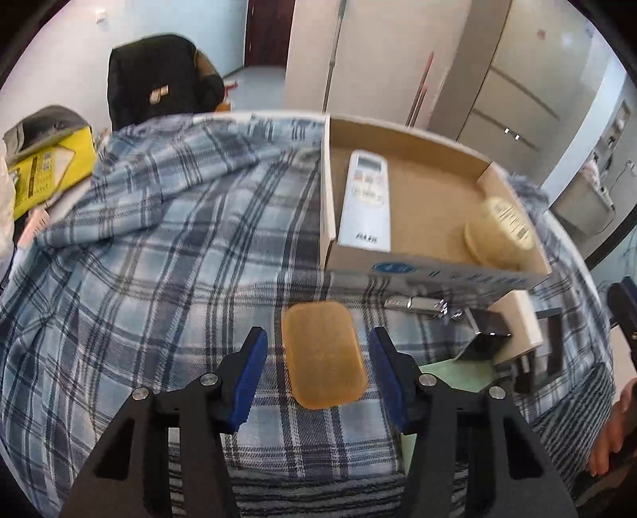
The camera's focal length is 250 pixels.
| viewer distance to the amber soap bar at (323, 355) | 12 centimeters. |
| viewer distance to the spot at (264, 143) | 25 centimeters. |
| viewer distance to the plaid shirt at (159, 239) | 17 centimeters. |
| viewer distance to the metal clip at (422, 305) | 17 centimeters. |
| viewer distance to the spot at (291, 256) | 18 centimeters. |
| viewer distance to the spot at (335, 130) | 25 centimeters. |
